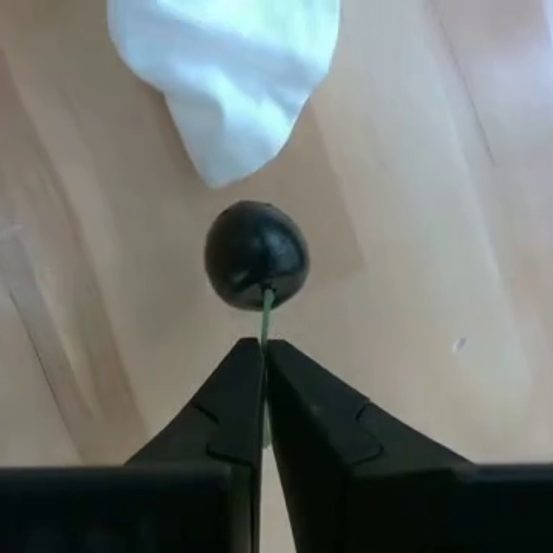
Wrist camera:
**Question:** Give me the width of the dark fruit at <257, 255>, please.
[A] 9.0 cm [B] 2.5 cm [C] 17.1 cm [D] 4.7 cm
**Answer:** [B] 2.5 cm

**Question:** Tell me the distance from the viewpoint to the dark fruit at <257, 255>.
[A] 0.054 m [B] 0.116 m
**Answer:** [B] 0.116 m

